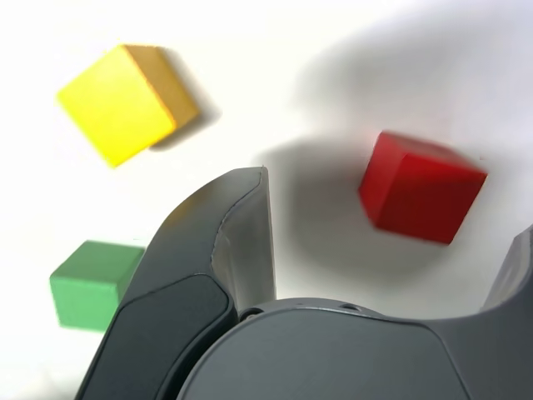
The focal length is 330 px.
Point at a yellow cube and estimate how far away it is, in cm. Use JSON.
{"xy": [127, 102], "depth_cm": 13.8}
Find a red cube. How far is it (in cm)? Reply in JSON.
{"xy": [420, 187], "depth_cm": 14.6}
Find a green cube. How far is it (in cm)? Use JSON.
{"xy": [89, 282], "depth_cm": 18.4}
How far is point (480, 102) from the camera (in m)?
0.166
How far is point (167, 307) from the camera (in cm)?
6.8
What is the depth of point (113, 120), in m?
0.142
